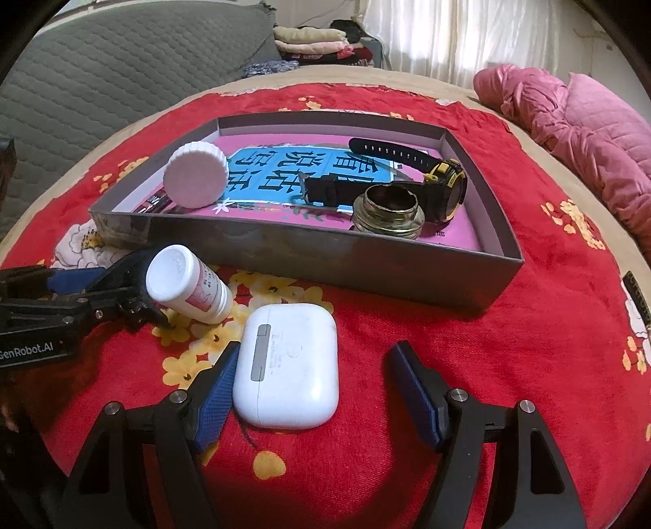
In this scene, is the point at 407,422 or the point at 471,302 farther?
the point at 471,302

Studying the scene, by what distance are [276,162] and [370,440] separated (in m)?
0.227

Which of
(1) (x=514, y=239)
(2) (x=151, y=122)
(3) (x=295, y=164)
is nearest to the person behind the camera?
(1) (x=514, y=239)

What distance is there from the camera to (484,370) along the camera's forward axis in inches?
3.81

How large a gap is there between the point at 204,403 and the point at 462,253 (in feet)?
0.374

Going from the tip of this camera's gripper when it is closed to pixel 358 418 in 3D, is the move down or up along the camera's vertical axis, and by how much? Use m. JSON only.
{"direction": "down", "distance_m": 0.020}

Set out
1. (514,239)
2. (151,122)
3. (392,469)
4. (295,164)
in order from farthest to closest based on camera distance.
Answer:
(151,122) → (295,164) → (514,239) → (392,469)

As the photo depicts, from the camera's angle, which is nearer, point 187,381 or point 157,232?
point 187,381

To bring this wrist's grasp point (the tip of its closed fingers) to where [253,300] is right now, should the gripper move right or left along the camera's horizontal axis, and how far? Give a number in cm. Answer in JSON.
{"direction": "left", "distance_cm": 3.7}

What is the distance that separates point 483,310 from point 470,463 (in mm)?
95

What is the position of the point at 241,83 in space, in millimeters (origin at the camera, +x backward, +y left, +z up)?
(-745, 319, 786)

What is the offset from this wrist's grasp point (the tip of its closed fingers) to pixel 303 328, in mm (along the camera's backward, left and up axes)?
(24, 9, 16)

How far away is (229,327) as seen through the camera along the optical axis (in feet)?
0.398

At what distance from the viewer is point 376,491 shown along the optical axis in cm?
6.8

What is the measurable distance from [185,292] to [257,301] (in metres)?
0.043

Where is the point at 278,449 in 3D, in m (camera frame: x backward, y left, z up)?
(-0.081, 0.017, -0.066)

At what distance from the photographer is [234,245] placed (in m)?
0.125

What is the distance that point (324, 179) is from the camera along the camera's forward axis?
0.484 feet

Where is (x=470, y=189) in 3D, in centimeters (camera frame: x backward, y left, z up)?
(-16.3, -11.7, 7.1)

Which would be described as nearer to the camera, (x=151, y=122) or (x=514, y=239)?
(x=514, y=239)

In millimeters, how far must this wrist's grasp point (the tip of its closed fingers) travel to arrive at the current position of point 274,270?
49

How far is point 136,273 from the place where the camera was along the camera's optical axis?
127 mm

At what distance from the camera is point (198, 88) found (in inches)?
29.49

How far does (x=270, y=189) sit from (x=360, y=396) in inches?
6.14

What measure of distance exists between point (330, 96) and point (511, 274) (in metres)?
0.431

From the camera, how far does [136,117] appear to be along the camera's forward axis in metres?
0.535

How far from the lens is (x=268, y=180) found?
192 mm
